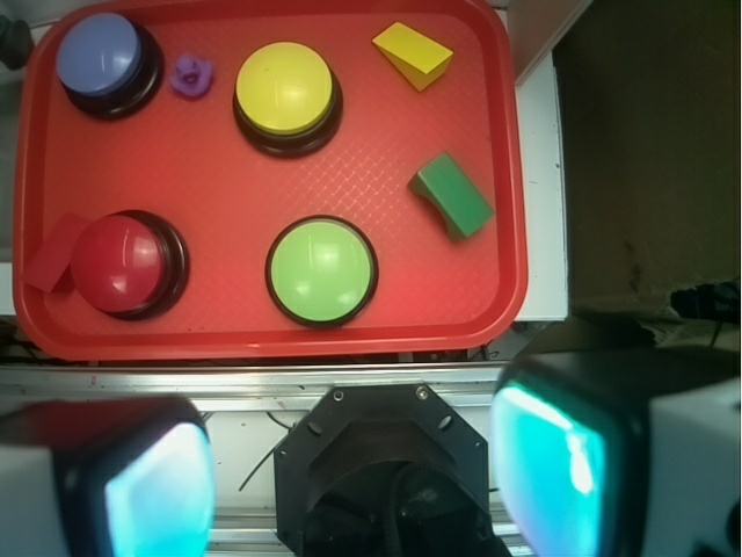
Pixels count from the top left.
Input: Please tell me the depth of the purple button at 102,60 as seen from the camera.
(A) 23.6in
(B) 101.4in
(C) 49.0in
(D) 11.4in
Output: D
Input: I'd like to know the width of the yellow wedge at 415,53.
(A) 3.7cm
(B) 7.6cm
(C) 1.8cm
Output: A
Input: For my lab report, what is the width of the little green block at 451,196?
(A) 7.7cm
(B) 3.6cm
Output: B
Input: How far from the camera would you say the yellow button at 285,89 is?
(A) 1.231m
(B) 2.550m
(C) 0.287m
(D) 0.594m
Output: C
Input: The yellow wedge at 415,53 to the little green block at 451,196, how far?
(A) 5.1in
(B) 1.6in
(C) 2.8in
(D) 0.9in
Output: A
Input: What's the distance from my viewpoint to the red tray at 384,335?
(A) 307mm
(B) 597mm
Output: A
